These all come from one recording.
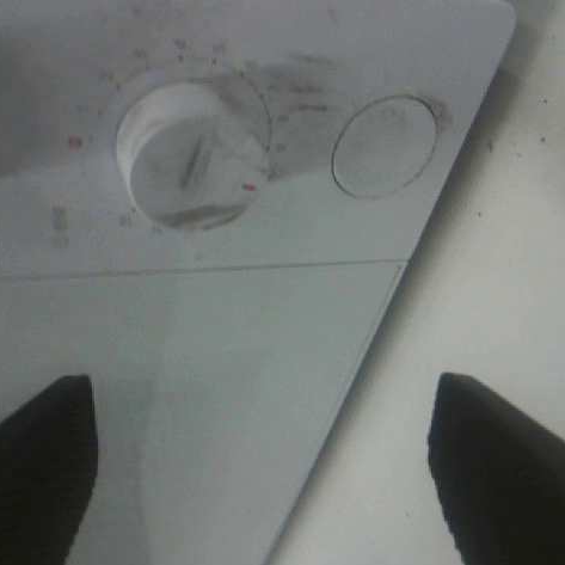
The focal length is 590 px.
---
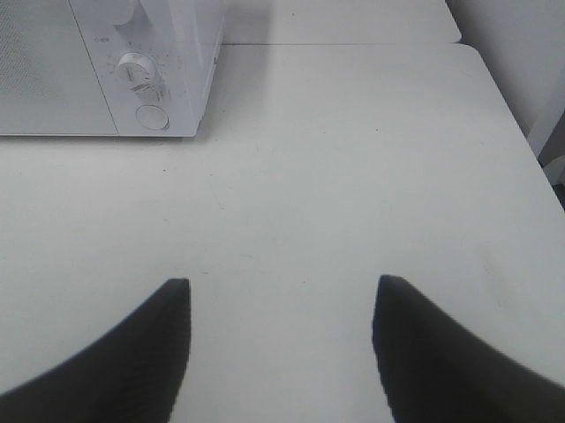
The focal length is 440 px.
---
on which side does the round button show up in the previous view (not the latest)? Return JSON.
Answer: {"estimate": "right"}
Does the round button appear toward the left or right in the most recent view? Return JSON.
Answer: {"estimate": "left"}
